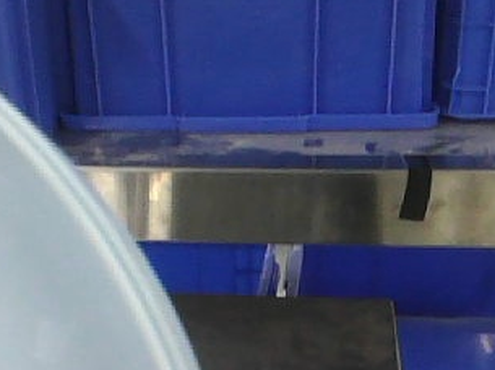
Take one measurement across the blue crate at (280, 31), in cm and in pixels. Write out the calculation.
True size: about 32.0 cm
Endpoints: (72, 31), (432, 31)
Size in the image = 432 - 72 = 360 px
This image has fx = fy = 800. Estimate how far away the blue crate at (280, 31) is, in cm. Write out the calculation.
Depth = focal length * true size / size in the image = 800 * 32.0 / 360 = 71.1 cm
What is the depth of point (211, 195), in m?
0.596
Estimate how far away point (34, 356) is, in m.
0.142
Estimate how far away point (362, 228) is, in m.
0.591
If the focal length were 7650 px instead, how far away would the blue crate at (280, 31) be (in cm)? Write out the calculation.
Depth = focal length * true size / size in the image = 7650 * 32.0 / 360 = 680.0 cm
